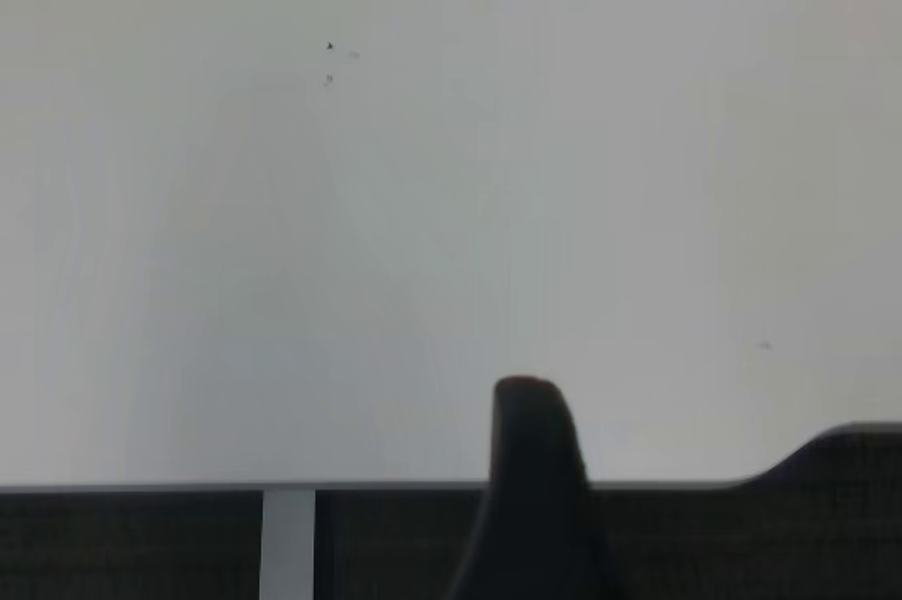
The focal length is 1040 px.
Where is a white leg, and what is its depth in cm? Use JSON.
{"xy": [285, 585], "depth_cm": 122.1}
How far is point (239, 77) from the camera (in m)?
0.55
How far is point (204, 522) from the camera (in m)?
1.27
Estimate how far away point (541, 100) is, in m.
0.54
